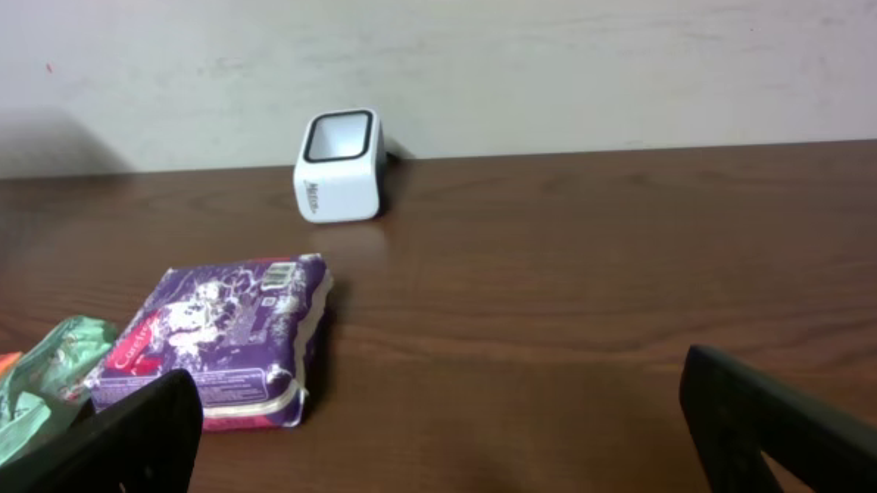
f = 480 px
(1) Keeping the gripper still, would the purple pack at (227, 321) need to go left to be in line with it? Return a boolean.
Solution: false
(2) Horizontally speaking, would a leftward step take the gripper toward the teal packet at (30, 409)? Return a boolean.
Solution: true
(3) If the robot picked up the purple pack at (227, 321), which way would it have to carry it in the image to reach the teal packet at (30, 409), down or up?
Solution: down
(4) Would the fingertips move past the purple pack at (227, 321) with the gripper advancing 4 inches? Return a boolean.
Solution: false
